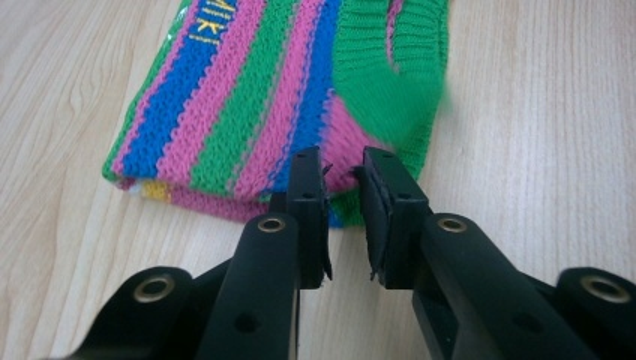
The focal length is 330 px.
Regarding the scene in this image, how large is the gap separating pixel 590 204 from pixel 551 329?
87 millimetres

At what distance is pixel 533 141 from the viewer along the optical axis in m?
0.122

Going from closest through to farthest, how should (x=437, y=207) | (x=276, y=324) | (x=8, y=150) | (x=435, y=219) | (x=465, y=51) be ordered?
(x=276, y=324) → (x=435, y=219) → (x=437, y=207) → (x=465, y=51) → (x=8, y=150)

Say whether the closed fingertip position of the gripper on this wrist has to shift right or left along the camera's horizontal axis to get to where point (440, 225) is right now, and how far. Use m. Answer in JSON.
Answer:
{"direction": "right", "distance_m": 0.017}

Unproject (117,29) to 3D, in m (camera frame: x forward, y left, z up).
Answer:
(0.204, 0.127, 0.095)

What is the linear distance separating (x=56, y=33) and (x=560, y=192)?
299mm

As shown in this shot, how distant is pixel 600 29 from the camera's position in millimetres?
133

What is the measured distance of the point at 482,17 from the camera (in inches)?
5.81

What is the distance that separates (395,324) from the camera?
0.358 ft

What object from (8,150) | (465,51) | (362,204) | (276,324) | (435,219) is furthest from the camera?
(8,150)

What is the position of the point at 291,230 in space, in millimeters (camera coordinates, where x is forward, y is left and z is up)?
(71, 6, -11)

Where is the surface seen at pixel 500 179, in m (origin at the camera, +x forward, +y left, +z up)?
(0.119, -0.067, 0.000)

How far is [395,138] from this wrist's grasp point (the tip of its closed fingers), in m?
0.024

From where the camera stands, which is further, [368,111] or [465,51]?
[465,51]

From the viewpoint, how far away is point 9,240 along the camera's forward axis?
0.516 ft

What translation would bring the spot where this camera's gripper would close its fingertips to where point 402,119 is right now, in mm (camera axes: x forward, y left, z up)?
(8, -21, 24)

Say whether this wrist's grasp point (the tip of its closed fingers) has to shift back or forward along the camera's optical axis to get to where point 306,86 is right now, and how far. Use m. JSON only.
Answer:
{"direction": "forward", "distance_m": 0.027}

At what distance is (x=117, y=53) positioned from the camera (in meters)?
0.195

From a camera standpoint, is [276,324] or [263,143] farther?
[263,143]

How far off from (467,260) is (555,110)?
99 mm

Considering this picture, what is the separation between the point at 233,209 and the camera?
0.434ft

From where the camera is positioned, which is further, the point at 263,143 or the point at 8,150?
the point at 8,150

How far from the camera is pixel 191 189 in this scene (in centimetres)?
13.4

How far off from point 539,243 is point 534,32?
9.2 cm

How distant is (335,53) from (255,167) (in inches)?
2.54

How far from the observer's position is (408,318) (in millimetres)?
109

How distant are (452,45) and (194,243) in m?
0.142
